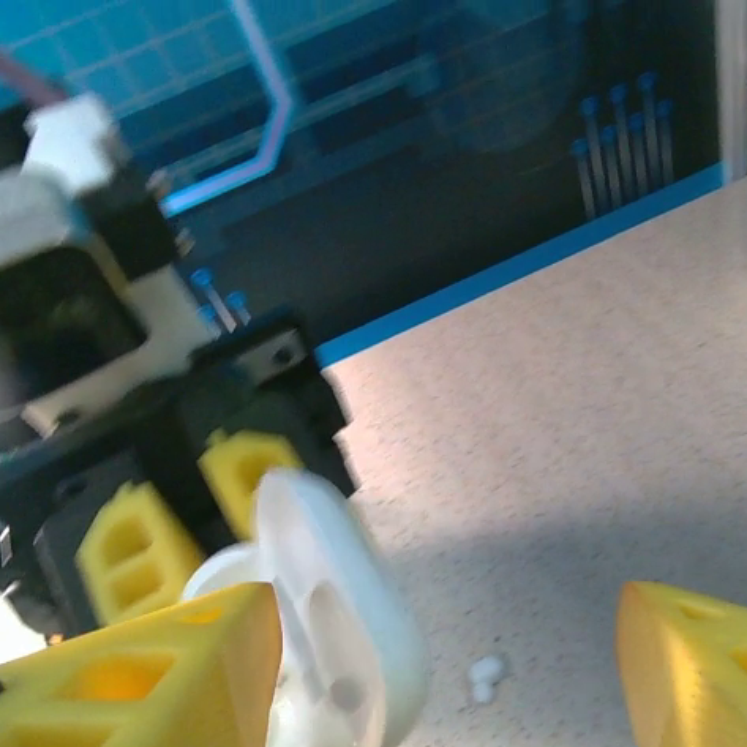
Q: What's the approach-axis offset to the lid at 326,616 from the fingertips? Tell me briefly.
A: Approximately 1 centimetre.
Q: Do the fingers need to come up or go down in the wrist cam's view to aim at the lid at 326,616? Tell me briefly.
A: Down, in the camera frame.
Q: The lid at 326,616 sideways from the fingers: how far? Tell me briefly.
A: 2 centimetres to the left, more or less.
